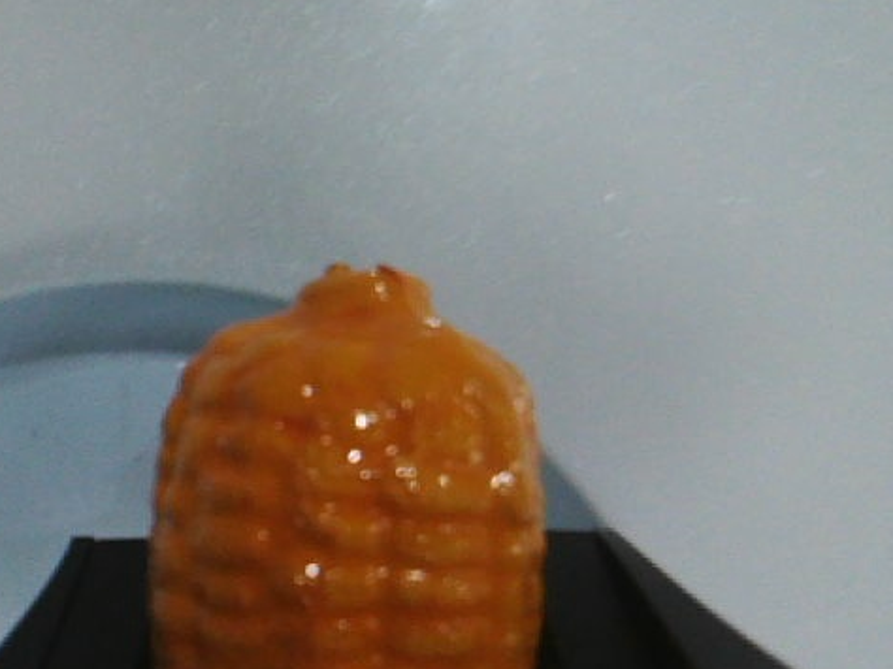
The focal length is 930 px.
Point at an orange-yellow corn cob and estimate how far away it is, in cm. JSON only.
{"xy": [349, 532], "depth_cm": 8.1}
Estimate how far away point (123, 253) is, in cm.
17.7
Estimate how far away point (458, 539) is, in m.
0.084
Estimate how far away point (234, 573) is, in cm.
8.3
